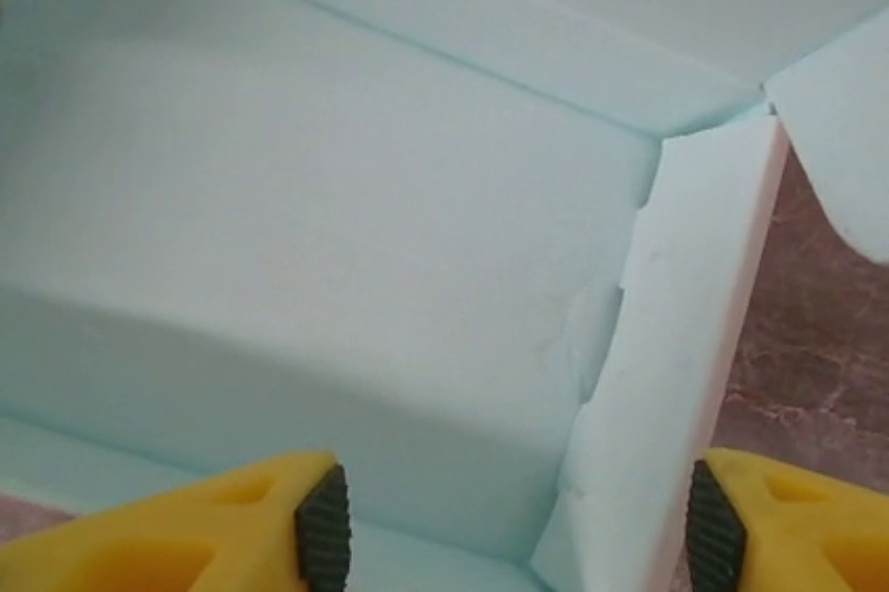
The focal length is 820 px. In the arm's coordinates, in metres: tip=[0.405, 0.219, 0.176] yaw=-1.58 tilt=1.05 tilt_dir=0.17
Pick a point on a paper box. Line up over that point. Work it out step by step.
Paper box: at (429, 3)
Spot straight below the gripper: (621, 559)
Error right in the picture: about -0.023 m
Error up in the picture: about 0.099 m
Picture right, in the arm's axes = (cos(yaw), sin(yaw)) = (cos(-1.58), sin(-1.58)) = (-0.009, -1.000)
Picture up, in the arm's axes = (-sin(yaw), cos(yaw)) = (1.000, -0.009)
Move = error right * picture right + error up * picture up = -0.023 * (-0.009, -1.000) + 0.099 * (1.000, -0.009) = (0.099, 0.022) m
Target = tip + move = (0.405, 0.219) + (0.099, 0.022) = (0.504, 0.241) m
Length of the move = sqrt(0.099^2 + 0.022^2) = 0.101 m
Lined up before the move (within 0.02 m)? 0.101 >= 0.02, so no
